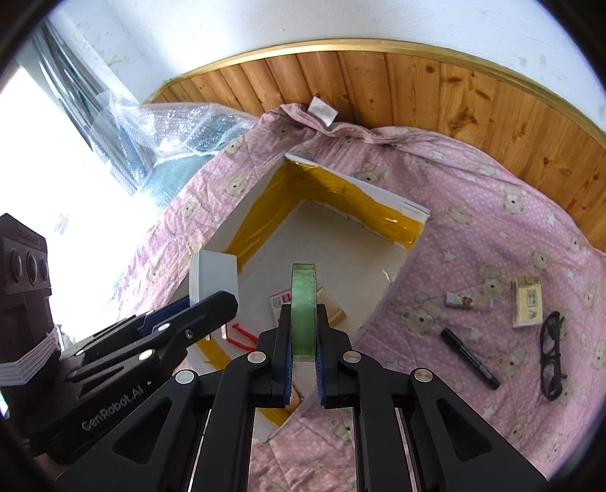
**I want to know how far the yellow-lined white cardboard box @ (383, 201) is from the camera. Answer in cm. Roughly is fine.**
27 cm.

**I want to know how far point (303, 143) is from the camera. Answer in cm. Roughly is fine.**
49 cm.

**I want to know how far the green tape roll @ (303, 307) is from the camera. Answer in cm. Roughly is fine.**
10 cm.

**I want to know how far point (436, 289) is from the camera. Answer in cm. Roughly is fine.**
30 cm.

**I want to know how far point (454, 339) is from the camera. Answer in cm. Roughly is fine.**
25 cm.

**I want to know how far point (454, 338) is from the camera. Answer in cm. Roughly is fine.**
25 cm.

